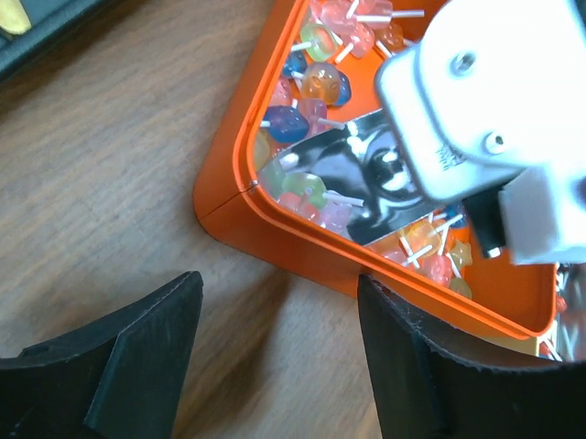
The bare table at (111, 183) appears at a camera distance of 142 millimeters.
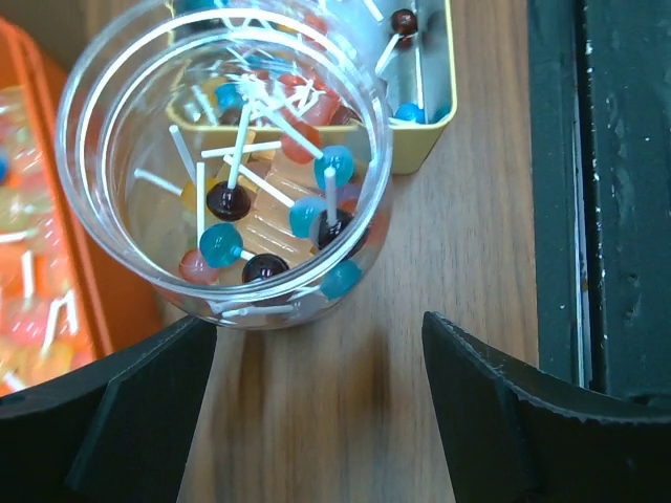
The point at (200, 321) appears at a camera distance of 132 millimeters.
